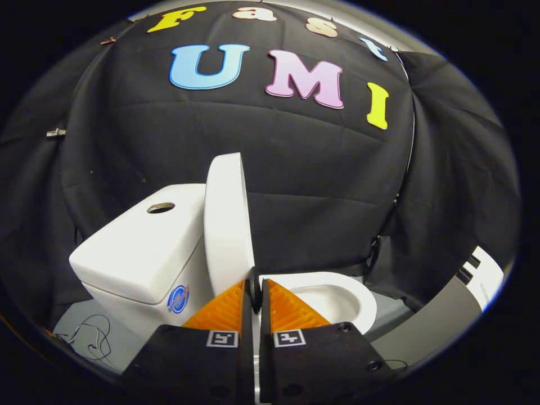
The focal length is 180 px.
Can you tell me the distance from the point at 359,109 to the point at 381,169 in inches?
15.54

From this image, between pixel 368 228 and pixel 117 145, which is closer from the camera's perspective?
pixel 117 145

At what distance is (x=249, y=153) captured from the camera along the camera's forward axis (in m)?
0.70

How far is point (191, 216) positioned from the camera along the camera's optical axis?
23.9 cm

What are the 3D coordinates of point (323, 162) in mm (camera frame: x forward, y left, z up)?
(787, -245, 210)

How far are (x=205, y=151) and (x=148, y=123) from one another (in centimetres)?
29.9

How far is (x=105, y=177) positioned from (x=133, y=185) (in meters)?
0.18

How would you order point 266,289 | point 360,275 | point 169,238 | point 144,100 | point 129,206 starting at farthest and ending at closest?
point 360,275 → point 129,206 → point 144,100 → point 169,238 → point 266,289

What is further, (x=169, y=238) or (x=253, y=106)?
(x=253, y=106)

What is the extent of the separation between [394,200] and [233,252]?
1227mm

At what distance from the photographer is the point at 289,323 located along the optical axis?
0.252ft

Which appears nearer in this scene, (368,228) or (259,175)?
(259,175)

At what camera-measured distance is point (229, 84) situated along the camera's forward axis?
559 millimetres

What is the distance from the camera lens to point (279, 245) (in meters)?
0.93

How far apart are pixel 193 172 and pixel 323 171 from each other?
1.878 ft

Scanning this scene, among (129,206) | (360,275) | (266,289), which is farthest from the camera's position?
(360,275)

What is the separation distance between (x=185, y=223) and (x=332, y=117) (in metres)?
0.79

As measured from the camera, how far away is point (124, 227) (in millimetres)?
192

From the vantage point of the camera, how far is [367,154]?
821mm

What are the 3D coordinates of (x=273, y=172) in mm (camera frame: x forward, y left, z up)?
(759, -16, 146)

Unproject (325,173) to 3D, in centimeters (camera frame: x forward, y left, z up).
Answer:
(81.4, -26.1, 15.5)

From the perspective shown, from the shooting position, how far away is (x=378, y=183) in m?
0.91

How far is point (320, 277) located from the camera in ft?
1.87
